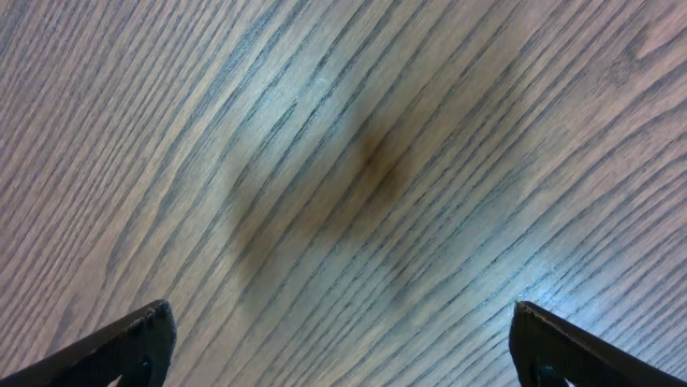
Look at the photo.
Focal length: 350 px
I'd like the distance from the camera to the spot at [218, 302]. 167 mm.
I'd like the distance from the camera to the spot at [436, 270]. 155 mm.
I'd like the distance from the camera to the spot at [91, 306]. 173 mm.
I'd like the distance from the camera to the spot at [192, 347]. 173 mm.
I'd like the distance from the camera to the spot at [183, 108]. 149 mm.
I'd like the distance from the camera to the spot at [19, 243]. 168 mm.
